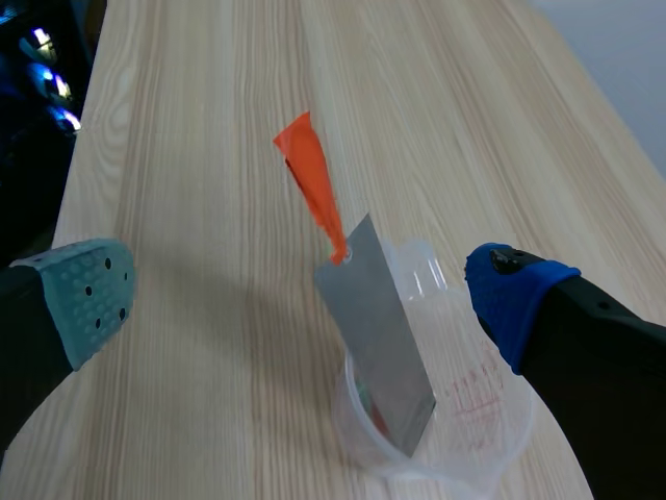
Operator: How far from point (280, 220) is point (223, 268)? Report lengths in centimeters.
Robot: They're about 6.0 centimeters apart.
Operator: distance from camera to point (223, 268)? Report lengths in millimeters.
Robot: I'd estimate 286 millimeters.
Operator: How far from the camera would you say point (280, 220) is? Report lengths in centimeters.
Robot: The depth is 31.8 centimeters.
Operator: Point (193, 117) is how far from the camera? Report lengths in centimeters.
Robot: 35.2 centimeters, roughly.
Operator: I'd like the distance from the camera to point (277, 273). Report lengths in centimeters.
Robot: About 29.3 centimeters.
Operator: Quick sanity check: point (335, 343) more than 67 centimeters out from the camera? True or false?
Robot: False.
